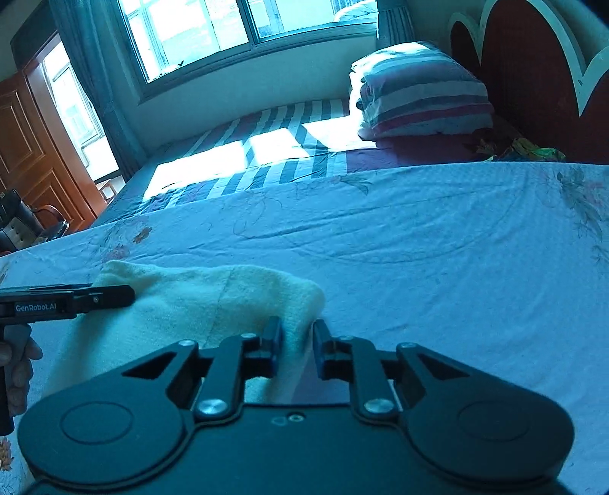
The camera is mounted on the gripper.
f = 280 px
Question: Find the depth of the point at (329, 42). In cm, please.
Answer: 122.0 centimetres

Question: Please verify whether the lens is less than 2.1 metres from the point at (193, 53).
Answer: yes

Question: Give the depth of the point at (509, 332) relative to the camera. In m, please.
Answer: 0.145 metres

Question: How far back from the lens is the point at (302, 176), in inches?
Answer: 33.9 inches

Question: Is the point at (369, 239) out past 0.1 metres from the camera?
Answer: yes

